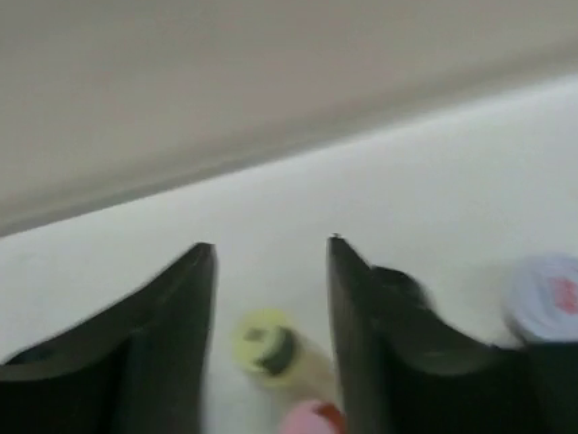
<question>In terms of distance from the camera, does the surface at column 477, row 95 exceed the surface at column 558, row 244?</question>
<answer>Yes.</answer>
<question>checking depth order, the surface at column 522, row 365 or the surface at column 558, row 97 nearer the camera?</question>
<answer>surface at column 522, row 365</answer>
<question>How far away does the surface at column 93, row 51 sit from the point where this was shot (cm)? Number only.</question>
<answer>49.2</answer>
